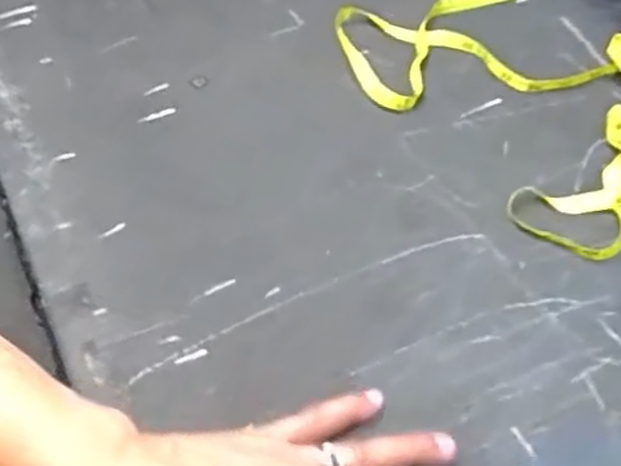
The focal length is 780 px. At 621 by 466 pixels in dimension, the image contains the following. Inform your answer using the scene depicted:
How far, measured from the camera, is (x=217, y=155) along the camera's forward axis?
57.9 cm

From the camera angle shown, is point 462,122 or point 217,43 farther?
point 217,43

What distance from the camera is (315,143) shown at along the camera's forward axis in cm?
57.7

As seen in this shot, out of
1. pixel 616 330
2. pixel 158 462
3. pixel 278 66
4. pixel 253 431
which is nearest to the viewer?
pixel 158 462

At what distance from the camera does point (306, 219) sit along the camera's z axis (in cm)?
53.2

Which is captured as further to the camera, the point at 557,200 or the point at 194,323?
the point at 557,200

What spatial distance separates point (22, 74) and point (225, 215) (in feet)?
0.769

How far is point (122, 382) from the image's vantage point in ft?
1.465

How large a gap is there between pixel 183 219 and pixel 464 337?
0.683 feet

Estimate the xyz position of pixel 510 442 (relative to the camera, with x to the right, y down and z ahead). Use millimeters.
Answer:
(107, 112, 407)

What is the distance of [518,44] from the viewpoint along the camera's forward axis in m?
0.684

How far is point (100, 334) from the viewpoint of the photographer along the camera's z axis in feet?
1.519

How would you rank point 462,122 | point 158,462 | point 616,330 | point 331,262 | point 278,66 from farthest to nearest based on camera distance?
1. point 278,66
2. point 462,122
3. point 331,262
4. point 616,330
5. point 158,462

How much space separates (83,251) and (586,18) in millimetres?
474

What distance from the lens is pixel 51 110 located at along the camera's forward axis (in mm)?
619

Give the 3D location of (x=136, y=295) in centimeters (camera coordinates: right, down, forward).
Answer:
(-10.7, 3.9, 48.3)

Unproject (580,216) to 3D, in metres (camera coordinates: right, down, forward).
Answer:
(0.179, -0.011, 0.512)

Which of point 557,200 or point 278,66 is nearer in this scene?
point 557,200

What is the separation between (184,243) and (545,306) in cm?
23.5

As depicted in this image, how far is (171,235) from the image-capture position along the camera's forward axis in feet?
1.723

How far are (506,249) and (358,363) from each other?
130 mm

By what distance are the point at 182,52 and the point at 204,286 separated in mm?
249

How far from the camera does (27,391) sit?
13.49 inches
